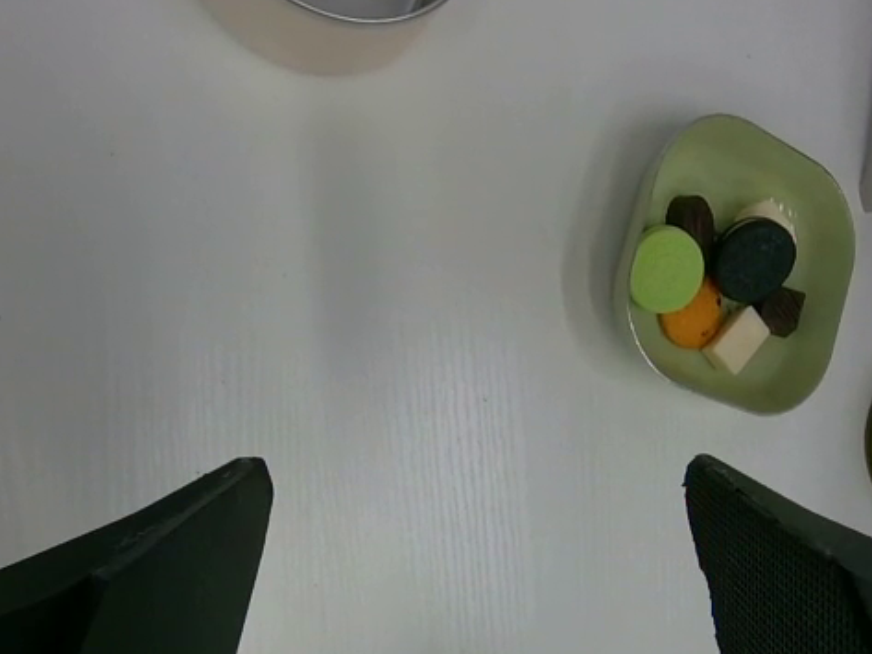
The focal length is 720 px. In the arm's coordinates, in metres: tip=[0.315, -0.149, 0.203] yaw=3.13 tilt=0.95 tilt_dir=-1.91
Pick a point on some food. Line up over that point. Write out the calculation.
Food: pixel (688, 327)
Spot straight below the gripper: (304, 430)
Gap right in the picture ≈ 0.203 m
Gap up in the picture ≈ 0.051 m
Picture right, in the arm's axes = (cos(yaw), sin(yaw)) = (cos(3.13), sin(3.13)) = (-1.000, 0.012)
Picture up, in the arm's axes = (-sin(yaw), cos(yaw)) = (-0.012, -1.000)
Move = gap right × picture right + gap up × picture up = 0.203 × (-1.000, 0.012) + 0.051 × (-0.012, -1.000) = (-0.204, -0.049) m
Target = tip + move = (0.315, -0.149) + (-0.204, -0.049) = (0.111, -0.198) m
Distance to move = √((-0.204)² + (-0.049)²) = 0.210 m
Lined up before moving (within 0.02 m)? 0.210 ≥ 0.02, so no
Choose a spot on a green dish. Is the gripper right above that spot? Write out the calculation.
Green dish: pixel (721, 159)
Spot straight below the gripper: (304, 430)
Gap right in the picture ≈ 0.217 m
Gap up in the picture ≈ 0.142 m
Picture right, in the arm's axes = (cos(yaw), sin(yaw)) = (cos(3.13), sin(3.13)) = (-1.000, 0.012)
Picture up, in the arm's axes = (-sin(yaw), cos(yaw)) = (-0.012, -1.000)
Move = gap right × picture right + gap up × picture up = 0.217 × (-1.000, 0.012) + 0.142 × (-0.012, -1.000) = (-0.219, -0.139) m
Target = tip + move = (0.315, -0.149) + (-0.219, -0.139) = (0.096, -0.288) m
Distance to move = √((-0.219)² + (-0.139)²) = 0.259 m
Lined up (within 0.02 m)? 0.259 ≥ 0.02, so no
